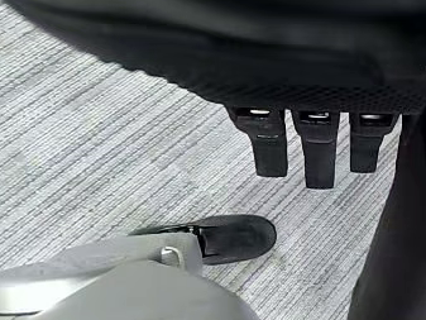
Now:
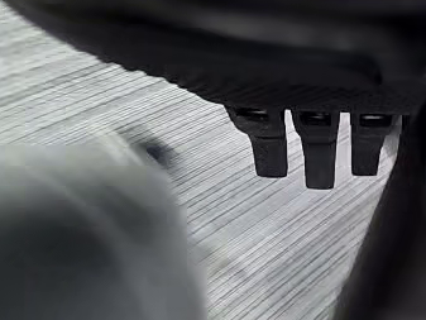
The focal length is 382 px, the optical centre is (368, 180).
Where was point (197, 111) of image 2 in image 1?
hidden
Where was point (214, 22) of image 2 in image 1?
on the gripper
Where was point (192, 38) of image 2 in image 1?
on the gripper
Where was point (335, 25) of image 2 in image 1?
on the gripper
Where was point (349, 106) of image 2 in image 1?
on the gripper
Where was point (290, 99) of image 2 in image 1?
on the gripper
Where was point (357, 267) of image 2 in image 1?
on the gripper
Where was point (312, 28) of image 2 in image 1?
on the gripper
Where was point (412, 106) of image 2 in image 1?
on the gripper
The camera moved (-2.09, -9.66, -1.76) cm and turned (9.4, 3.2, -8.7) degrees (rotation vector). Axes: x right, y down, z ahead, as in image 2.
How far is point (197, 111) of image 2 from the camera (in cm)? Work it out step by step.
In image 1: hidden, so can't triangulate
Depth ≈ 62.4 cm
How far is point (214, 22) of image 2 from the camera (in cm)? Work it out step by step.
In image 1: it moves with the camera, so can't triangulate
Depth ≈ 5.8 cm
